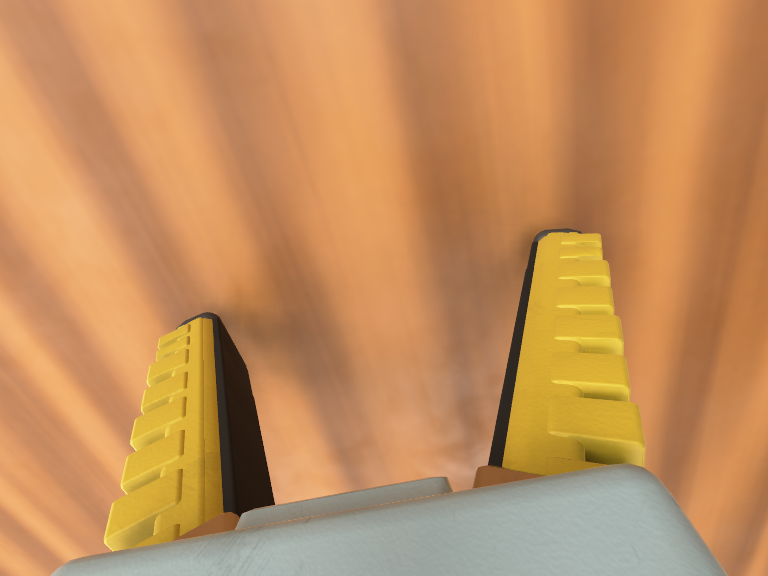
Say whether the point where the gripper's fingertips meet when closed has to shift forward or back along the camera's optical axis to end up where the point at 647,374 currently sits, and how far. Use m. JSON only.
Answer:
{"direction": "forward", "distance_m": 0.030}

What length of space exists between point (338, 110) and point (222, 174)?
4.3cm

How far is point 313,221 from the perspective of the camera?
0.136 metres

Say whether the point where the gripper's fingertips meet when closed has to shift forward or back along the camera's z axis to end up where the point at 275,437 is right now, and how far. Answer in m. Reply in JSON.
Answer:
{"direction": "forward", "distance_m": 0.046}

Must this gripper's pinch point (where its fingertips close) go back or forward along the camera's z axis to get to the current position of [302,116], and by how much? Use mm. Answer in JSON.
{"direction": "back", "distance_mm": 20}

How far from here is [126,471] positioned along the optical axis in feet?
0.261

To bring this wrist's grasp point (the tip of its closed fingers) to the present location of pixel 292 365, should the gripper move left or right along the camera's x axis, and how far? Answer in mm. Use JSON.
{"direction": "left", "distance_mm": 36}

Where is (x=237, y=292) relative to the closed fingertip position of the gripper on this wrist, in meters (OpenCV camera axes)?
(-0.053, -0.005, 0.009)

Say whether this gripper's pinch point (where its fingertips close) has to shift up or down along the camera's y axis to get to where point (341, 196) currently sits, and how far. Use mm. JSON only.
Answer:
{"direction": "up", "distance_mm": 37}

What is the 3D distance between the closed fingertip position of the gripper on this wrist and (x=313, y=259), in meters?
0.029

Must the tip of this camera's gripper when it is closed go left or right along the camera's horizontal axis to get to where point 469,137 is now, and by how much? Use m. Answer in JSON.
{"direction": "right", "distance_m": 0.029}

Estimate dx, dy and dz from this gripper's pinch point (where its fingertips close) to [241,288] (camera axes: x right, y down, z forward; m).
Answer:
(-0.051, -0.007, 0.008)

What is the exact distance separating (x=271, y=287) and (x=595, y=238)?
109mm

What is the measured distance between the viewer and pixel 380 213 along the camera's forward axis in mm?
135

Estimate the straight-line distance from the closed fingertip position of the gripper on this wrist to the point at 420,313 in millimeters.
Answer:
22

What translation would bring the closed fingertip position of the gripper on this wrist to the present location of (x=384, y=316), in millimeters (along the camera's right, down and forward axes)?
(2, 4, 15)

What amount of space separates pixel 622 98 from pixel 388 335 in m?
0.110

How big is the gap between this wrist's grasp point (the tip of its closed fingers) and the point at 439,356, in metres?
0.041

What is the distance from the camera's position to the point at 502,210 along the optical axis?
135 millimetres

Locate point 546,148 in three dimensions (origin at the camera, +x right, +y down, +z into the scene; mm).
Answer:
(51, -44, 125)
